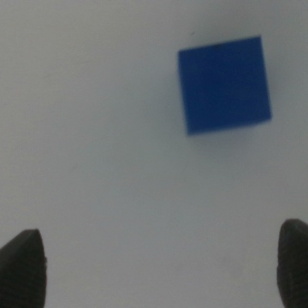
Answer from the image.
Measured across, the blue cube seen at <225, 85> comes to 4.9cm.
As far as I can tell, the blue cube seen at <225, 85> is 22.5cm from the camera.
